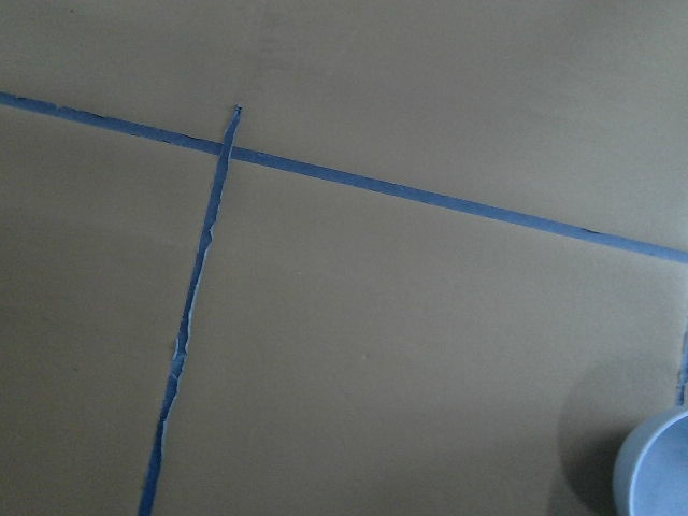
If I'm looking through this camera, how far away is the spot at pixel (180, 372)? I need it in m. ~0.383 metres
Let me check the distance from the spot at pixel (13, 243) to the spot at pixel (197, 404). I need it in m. ~0.187 metres
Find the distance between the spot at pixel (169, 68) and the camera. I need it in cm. ~39.8 centimetres
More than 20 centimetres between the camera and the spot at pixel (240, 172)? yes
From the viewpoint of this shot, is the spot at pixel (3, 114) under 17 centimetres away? no
